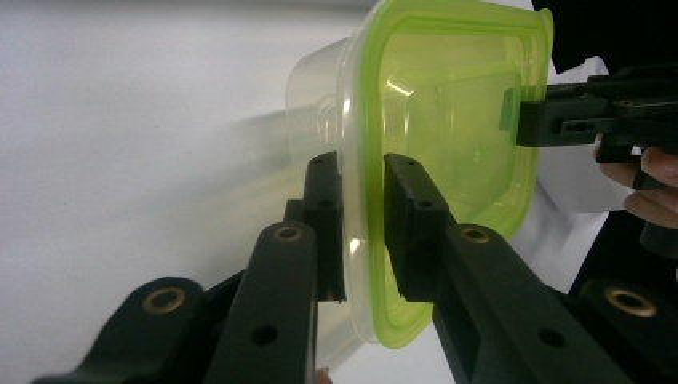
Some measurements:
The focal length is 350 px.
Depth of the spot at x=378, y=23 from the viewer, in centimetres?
9.2 cm.
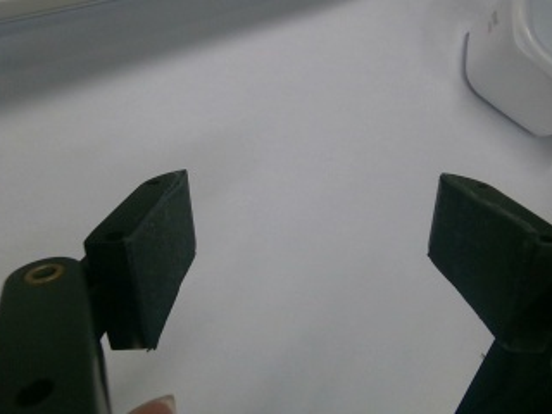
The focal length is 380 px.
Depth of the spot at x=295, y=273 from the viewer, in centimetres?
20.4 cm.
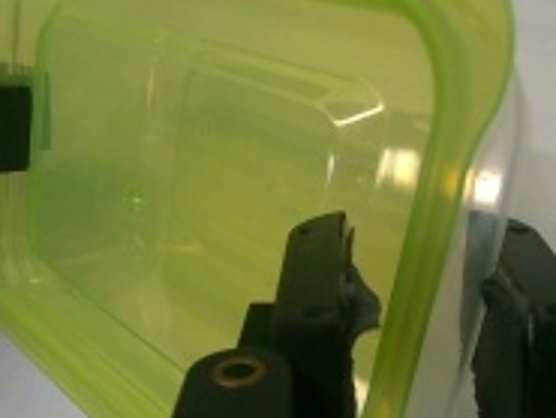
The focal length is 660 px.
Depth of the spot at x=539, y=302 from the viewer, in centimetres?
7.2 cm.
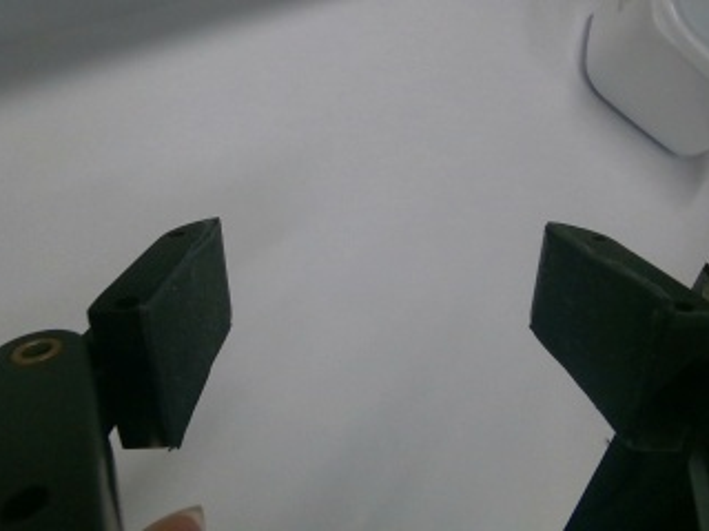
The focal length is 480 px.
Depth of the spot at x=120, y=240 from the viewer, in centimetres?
16.5 cm.
